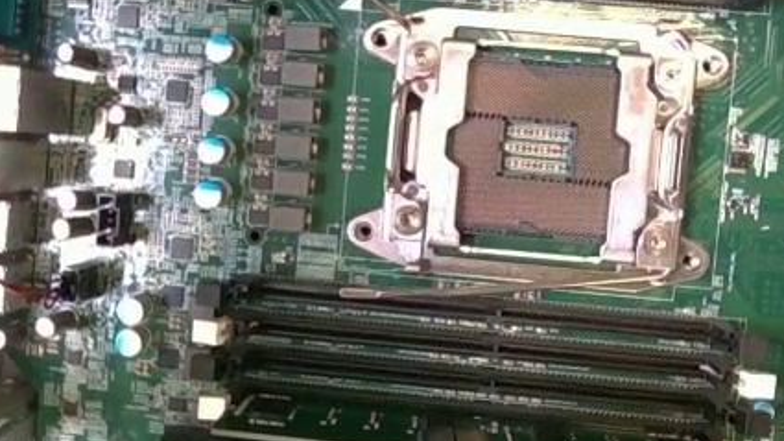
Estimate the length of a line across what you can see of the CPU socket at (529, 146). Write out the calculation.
Actual span ≈ 8.3 cm
Edges: (389, 136), (685, 159)
Span in the image = √((685 − 389)² + (159 − 136)²) = 297 px
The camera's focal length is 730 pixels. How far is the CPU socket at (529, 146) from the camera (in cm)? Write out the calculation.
Distance from the camera = focal length × actual span ÷ span in the image = 730 × 8.3 ÷ 297 = 20.4 cm
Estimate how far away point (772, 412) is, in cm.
19.4
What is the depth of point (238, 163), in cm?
21.5
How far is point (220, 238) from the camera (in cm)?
21.6
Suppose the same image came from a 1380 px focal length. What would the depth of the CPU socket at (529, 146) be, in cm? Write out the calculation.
Distance from the camera = focal length × actual span ÷ span in the image = 1380 × 8.3 ÷ 297 = 38.6 cm
